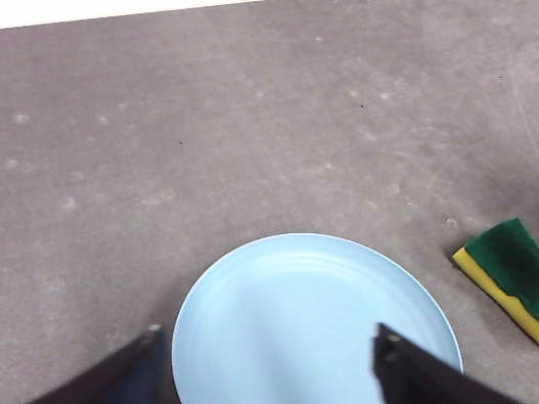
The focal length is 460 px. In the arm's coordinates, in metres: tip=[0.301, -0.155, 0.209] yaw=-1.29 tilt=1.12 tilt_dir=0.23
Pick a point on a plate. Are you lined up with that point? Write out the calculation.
Plate: pixel (314, 358)
Spot straight below the gripper: below the picture
Gap right in the picture ≈ 0.049 m
Gap up in the picture ≈ 0.102 m
Picture right, in the arm's axes = (cos(yaw), sin(yaw)) = (cos(-1.29), sin(-1.29)) = (0.277, -0.961)
Picture up, in the arm's axes = (-sin(yaw), cos(yaw)) = (0.961, 0.277)
Move = gap right × picture right + gap up × picture up = 0.049 × (0.277, -0.961) + 0.102 × (0.961, 0.277) = (0.112, -0.019) m
Goal = tip + move = (0.301, -0.155) + (0.112, -0.019) = (0.413, -0.174) m
Length of the move = √(0.112² + (-0.019)²) = 0.114 m
Lined up (within 0.02 m)? 0.114 ≥ 0.02, so no
